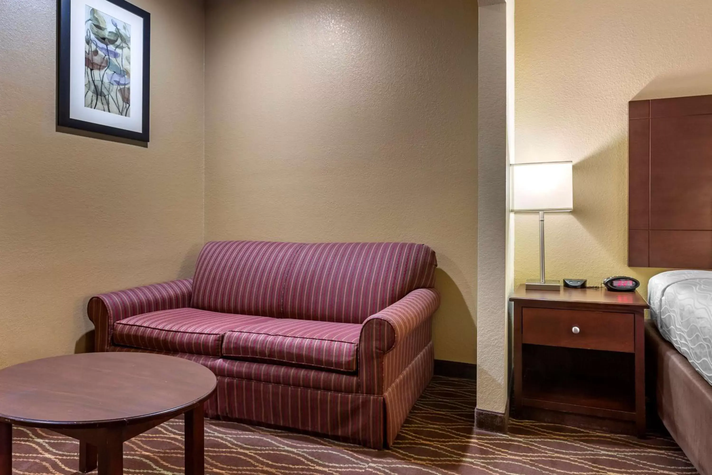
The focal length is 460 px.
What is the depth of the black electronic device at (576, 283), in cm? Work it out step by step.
Edge pixels: (563, 283), (586, 283)
Real size ≈ 12.9 cm
Size in the image = 586 − 563 = 23 px
Distance = focal length × real size ÷ size in the image = 460 × 12.9 ÷ 23 = 258.0 cm
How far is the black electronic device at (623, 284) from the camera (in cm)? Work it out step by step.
Edge pixels: (603, 283), (639, 283)
Real size ≈ 19.3 cm
Size in the image = 639 − 603 = 36 px
Distance = focal length × real size ÷ size in the image = 460 × 19.3 ÷ 36 = 246.6 cm
